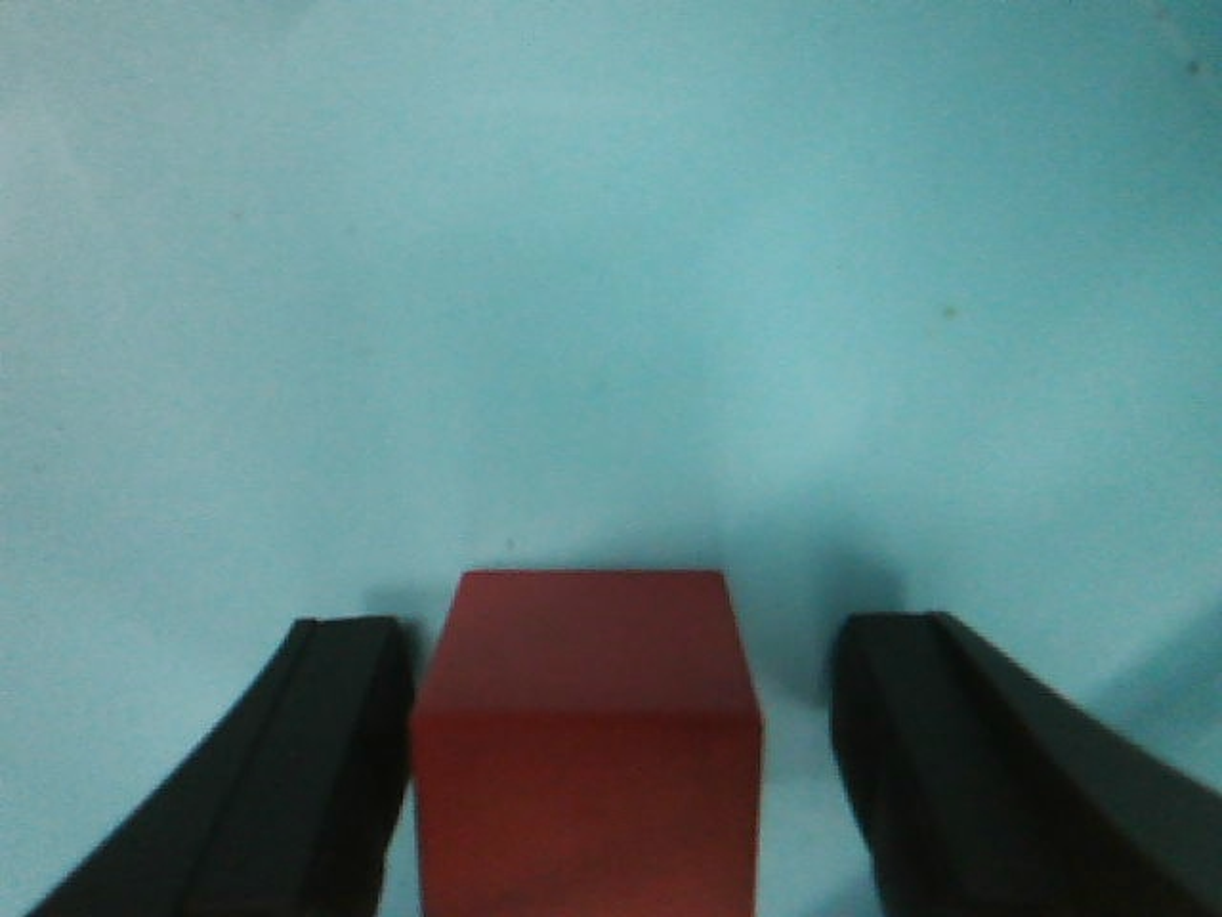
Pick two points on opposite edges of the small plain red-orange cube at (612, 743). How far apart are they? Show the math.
Actual span ≈ 3.5 cm
Edges: (413, 743), (762, 743)
Span in the image = 762 − 413 = 349 px
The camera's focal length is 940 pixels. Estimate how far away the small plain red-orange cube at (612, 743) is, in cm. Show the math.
Distance from the camera = focal length × actual span / span in the image = 940 × 3.5 / 349 = 9.4 cm
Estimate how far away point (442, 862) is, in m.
0.100
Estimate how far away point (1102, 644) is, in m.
0.137
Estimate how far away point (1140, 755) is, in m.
0.083
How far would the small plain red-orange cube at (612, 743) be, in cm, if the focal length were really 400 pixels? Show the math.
Distance from the camera = focal length × actual span / span in the image = 400 × 3.5 / 349 = 4.0 cm
